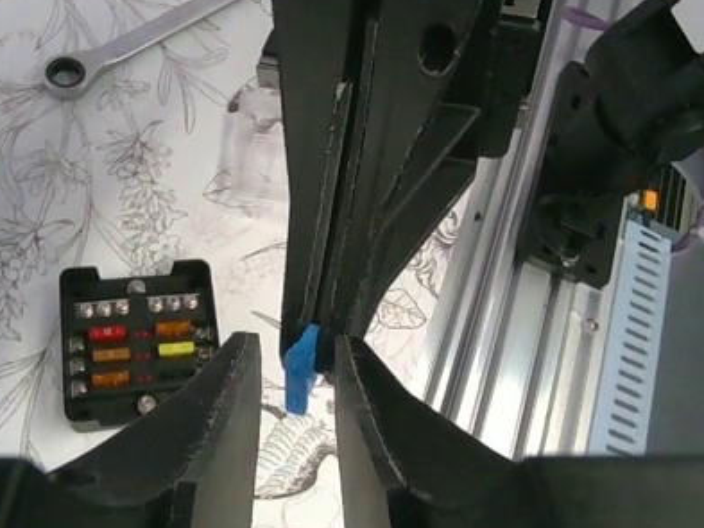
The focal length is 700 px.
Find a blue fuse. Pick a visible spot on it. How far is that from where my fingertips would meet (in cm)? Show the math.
Where the fingertips would meet: pixel (274, 348), depth ≈ 15.0 cm
Blue fuse: pixel (300, 355), depth ≈ 15.8 cm
Forward = object depth - fingertip depth = 15.8 - 15.0 = 0.8 cm
Right of the fingertips ≈ 0.5 cm
Down from the fingertips ≈ 0.3 cm
Total distance = √(forward² + right² + down²) = √(0.8² + 0.5² + 0.3²) = 1.0 cm
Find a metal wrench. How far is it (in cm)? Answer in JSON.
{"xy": [70, 74], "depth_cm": 48.6}
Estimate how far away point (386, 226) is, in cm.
16.4
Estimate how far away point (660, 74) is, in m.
0.412
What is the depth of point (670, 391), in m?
0.482
